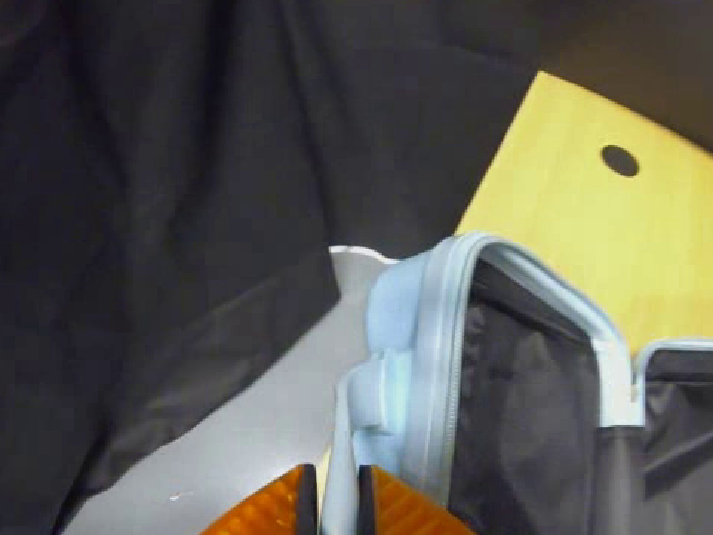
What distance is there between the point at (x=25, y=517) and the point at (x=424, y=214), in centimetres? 102.0cm
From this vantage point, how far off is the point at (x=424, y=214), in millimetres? 993mm
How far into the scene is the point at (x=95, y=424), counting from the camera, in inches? 25.0in
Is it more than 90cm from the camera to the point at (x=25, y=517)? no
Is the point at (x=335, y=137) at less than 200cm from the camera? yes
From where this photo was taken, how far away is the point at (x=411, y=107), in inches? 28.6in
